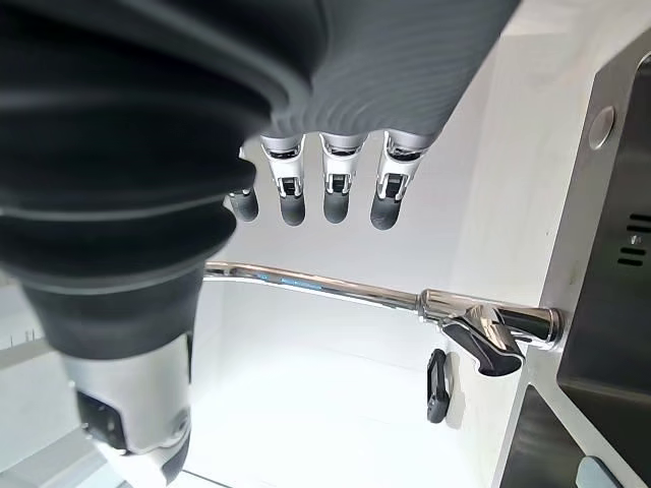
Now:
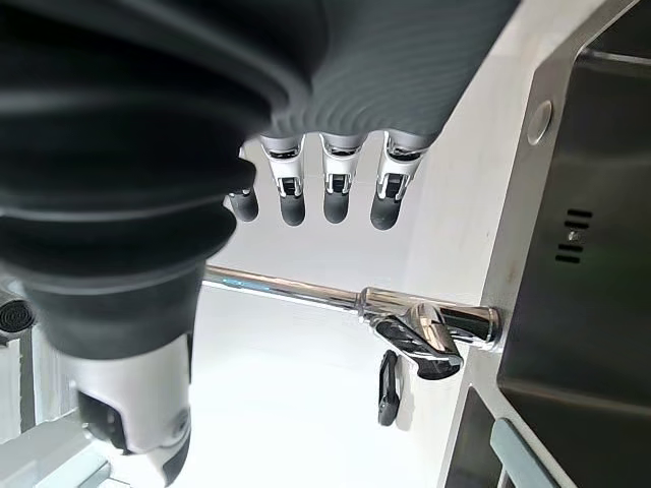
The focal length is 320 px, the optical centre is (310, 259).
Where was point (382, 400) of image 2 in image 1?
[432, 397]
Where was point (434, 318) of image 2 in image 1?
[494, 319]
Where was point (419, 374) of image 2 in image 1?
[481, 371]
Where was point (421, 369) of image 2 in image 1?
[483, 366]
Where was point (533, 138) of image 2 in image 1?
[595, 143]
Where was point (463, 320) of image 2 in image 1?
[521, 321]
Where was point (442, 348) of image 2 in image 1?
[504, 347]
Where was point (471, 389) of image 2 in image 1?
[530, 387]
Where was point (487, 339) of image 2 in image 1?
[547, 339]
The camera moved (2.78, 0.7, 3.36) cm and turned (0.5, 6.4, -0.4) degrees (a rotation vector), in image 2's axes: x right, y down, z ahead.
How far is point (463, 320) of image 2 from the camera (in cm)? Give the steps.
Match in image 1: (521, 321)
Lens distortion: small
With the camera's turn undone = (521, 321) rotated by (-0.5, -6.4, 0.4) degrees = (473, 321)
Shift in x = 473 - 463 = 10 px
Pixels from centre = 473 - 310 = 163 px
Depth = (focal length × move right - pixels from centre × move ahead) / shift = (320 × 2.78 - 163 × 3.36) / 10 = (889.6 - 547.68) / 10 = 341.92 / 10 = 34.2 cm
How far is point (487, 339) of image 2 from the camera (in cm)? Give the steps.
Match in image 1: (547, 339)
Lens distortion: small
With the camera's turn undone = (547, 339) rotated by (-0.5, -6.4, 0.4) degrees = (496, 338)
Shift in x = 496 - 487 = 9 px, too small to triangulate
Estimated depth ≈ 32.6 cm
